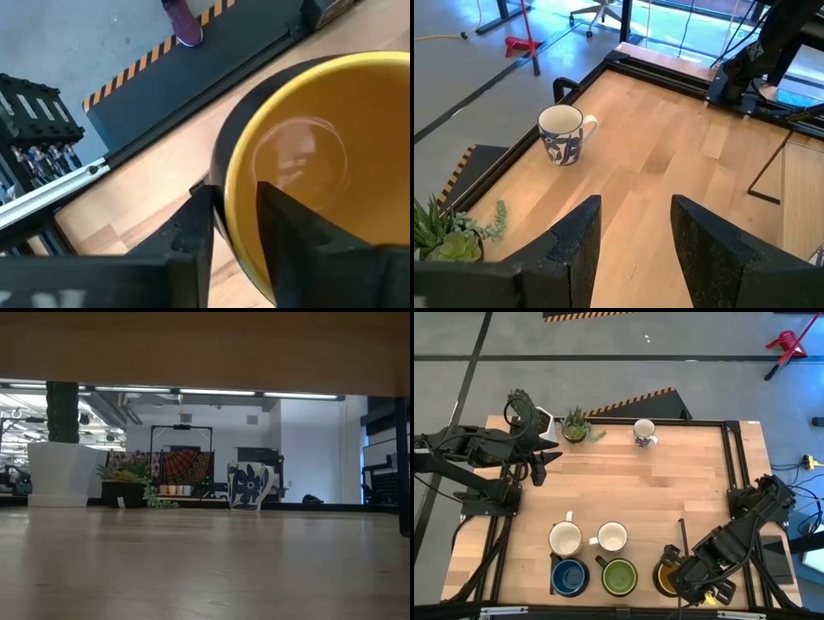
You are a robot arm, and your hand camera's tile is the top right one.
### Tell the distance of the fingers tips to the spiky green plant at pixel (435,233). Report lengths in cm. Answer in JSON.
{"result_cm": 38.9}

